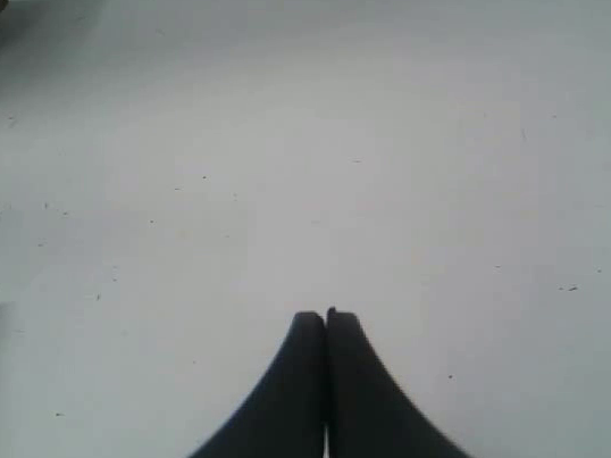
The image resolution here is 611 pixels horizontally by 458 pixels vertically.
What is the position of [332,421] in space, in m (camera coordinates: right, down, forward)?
(0.004, 0.031, 0.092)

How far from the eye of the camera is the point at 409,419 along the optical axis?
7.8 centimetres

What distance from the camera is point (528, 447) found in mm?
226

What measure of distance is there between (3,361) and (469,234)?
248 mm

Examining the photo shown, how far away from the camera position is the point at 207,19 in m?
0.555

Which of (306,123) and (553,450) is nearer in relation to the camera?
(553,450)

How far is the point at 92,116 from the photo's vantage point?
440mm

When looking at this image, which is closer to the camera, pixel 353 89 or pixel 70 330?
pixel 70 330

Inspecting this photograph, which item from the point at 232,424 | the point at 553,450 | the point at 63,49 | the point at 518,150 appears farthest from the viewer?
the point at 63,49

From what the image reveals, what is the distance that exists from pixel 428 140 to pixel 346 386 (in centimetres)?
31.2

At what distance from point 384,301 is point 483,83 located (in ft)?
0.740

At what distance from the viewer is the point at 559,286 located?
11.03 inches

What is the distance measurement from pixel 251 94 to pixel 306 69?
0.055m

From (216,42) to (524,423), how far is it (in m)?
0.418

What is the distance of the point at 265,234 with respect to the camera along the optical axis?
1.075 feet

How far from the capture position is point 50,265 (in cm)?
32.7

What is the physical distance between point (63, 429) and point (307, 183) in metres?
0.189

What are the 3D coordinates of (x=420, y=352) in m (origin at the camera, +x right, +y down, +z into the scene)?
(0.053, 0.057, 0.261)

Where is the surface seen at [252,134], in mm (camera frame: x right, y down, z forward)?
(-38, -68, 403)

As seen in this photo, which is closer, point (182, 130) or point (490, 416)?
point (490, 416)

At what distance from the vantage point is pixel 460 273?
0.292 m

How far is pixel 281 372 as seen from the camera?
9.2 centimetres

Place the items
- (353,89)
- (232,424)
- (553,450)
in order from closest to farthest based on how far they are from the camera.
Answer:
(232,424), (553,450), (353,89)
